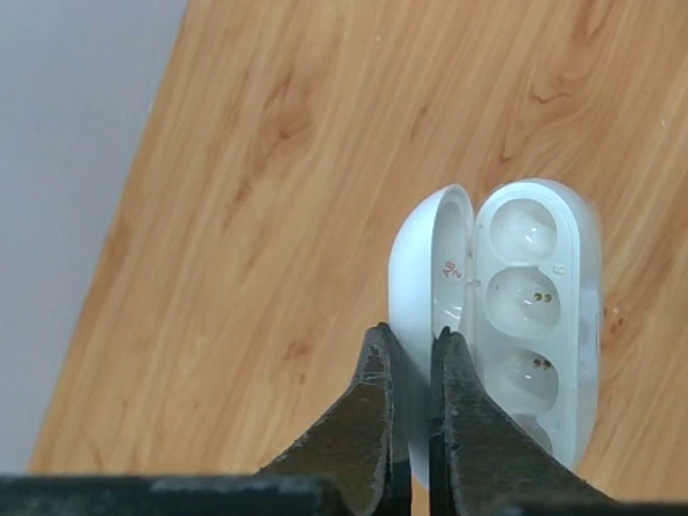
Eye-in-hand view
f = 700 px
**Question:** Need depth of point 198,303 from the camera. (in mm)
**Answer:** ~573 millimeters

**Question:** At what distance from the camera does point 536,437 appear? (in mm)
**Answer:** ~142 millimeters

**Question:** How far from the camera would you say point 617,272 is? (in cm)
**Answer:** ~37 centimeters

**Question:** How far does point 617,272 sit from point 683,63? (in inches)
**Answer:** ~5 inches

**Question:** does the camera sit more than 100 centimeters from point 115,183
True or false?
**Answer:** False

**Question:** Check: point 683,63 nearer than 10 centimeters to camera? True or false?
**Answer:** False

